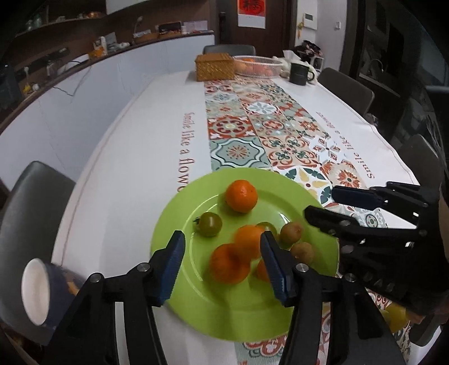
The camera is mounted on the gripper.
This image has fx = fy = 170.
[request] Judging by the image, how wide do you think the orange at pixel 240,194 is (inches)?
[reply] 1.5
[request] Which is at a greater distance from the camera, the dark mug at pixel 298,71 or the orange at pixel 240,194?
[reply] dark mug
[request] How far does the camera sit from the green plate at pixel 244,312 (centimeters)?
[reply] 14.1
